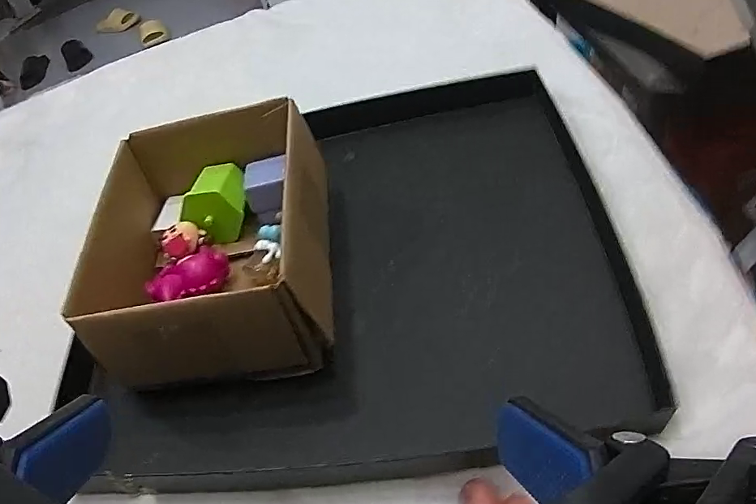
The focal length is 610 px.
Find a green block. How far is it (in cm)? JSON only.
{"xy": [214, 200], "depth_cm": 48.1}
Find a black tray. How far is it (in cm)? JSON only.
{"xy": [485, 281], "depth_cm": 42.3}
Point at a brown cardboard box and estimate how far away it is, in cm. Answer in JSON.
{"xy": [277, 329], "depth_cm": 36.3}
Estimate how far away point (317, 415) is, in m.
0.391
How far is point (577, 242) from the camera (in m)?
0.419
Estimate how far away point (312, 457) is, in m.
0.371
